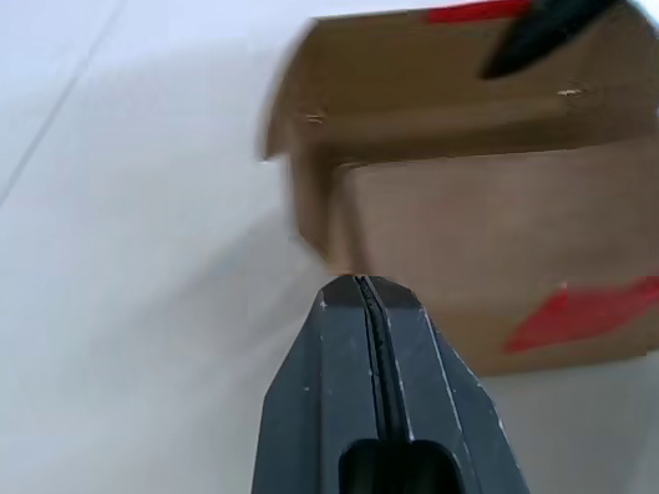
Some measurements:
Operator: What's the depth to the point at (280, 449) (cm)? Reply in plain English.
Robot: Looks like 5.7 cm.
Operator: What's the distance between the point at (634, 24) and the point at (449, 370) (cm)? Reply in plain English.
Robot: Roughly 22.0 cm.
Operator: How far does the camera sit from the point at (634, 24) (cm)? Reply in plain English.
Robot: Somewhere near 21.3 cm.
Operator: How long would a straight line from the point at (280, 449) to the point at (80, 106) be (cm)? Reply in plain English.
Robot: I'd say 32.4 cm.
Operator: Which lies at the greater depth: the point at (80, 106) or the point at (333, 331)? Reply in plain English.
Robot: The point at (80, 106) is the farther one.
